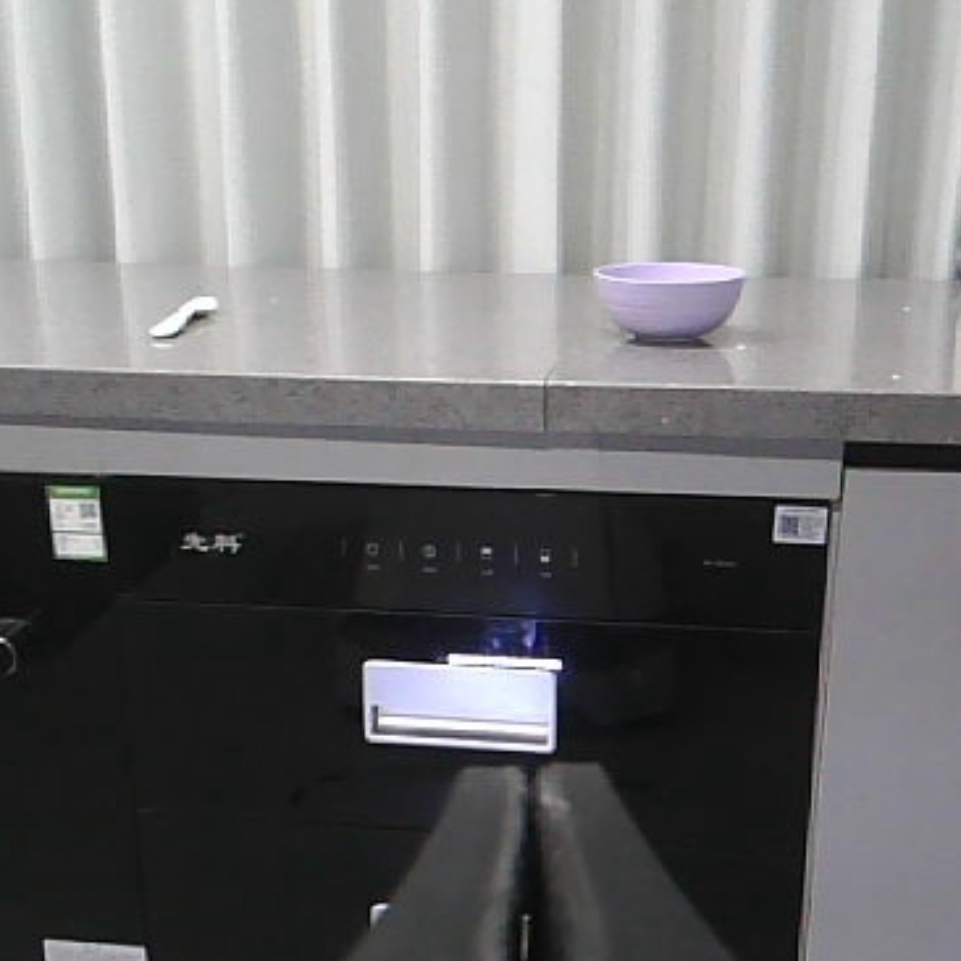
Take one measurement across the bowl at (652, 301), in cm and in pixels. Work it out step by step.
True span ≈ 11.4 cm
Endpoints: (602, 301), (736, 301)
Apparent span = 736 − 602 = 134 px
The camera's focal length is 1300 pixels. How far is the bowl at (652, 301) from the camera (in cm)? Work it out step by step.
Distance from the camera = focal length × true span / apparent span = 1300 × 11.4 / 134 = 110.6 cm
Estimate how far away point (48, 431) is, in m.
1.055
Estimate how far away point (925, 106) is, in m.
1.505
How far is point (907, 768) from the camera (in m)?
1.051
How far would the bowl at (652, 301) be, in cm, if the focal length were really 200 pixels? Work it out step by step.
Distance from the camera = focal length × true span / apparent span = 200 × 11.4 / 134 = 17.0 cm
